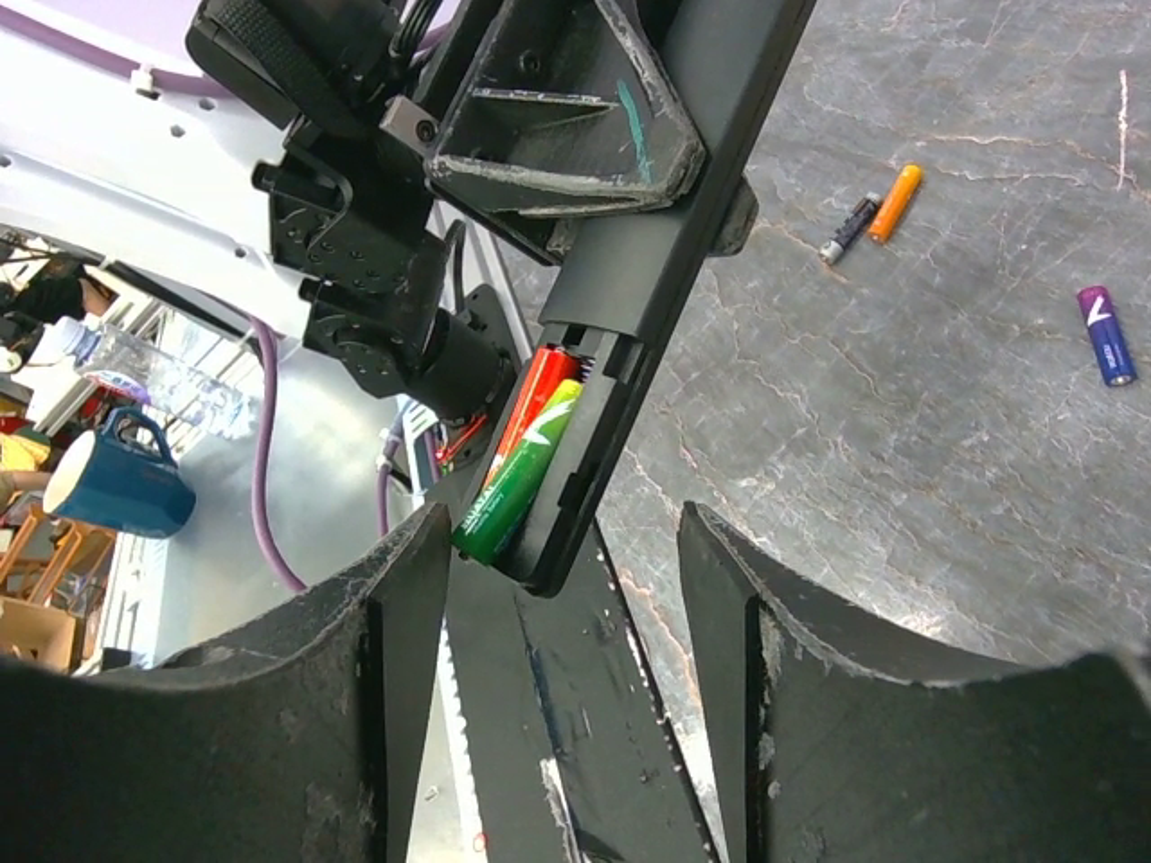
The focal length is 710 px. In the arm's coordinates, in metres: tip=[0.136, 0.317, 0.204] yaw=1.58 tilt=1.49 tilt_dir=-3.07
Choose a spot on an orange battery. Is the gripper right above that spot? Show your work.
Orange battery: at (909, 178)
Spot straight below the gripper: (561, 518)
Gap right in the picture ≈ 0.091 m
Gap up in the picture ≈ 0.239 m
Picture right, in the arm's axes = (cos(yaw), sin(yaw)) = (cos(1.58), sin(1.58)) = (-0.009, 1.000)
Picture up, in the arm's axes = (-sin(yaw), cos(yaw)) = (-1.000, -0.009)
Move = gap right × picture right + gap up × picture up = 0.091 × (-0.009, 1.000) + 0.239 × (-1.000, -0.009) = (-0.240, 0.089) m
Goal = tip + move = (0.136, 0.317) + (-0.240, 0.089) = (-0.104, 0.406) m
Distance to move = √((-0.240)² + 0.089²) = 0.256 m
Lined up (within 0.02 m)? 0.256 ≥ 0.02, so no
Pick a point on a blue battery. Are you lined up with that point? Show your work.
Blue battery: at (1097, 306)
Spot straight below the gripper: (561, 518)
Gap right in the picture ≈ 0.134 m
Gap up in the picture ≈ 0.128 m
Picture right, in the arm's axes = (cos(yaw), sin(yaw)) = (cos(1.58), sin(1.58)) = (-0.009, 1.000)
Picture up, in the arm's axes = (-sin(yaw), cos(yaw)) = (-1.000, -0.009)
Move = gap right × picture right + gap up × picture up = 0.134 × (-0.009, 1.000) + 0.128 × (-1.000, -0.009) = (-0.129, 0.133) m
Goal = tip + move = (0.136, 0.317) + (-0.129, 0.133) = (0.007, 0.450) m
Distance to move = √((-0.129)² + 0.133²) = 0.185 m
Lined up (within 0.02 m)? 0.185 ≥ 0.02, so no
